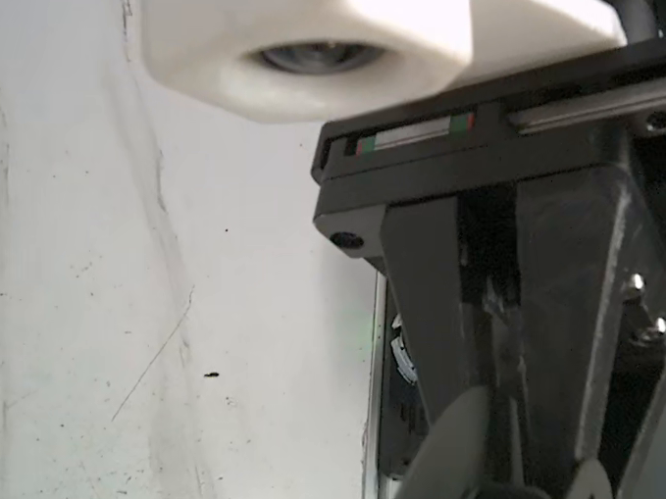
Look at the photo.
Question: Is the point at <86, 303> in excess of 22cm from the lens? Answer yes or no.
Answer: yes

Question: Would you say the point at <68, 97> or the point at <194, 458> is farther from the camera?
Answer: the point at <68, 97>

Question: What is the distance between the point at <68, 97> and the point at <86, 303>, measured point to point?
Answer: about 14.9cm

Question: Checking: how far is the point at <190, 77> from my camera right now?
Answer: about 7.5cm

Question: From where the camera sits, does the point at <86, 424> lie nearer than the point at <616, 125>? Answer yes or no.
Answer: no

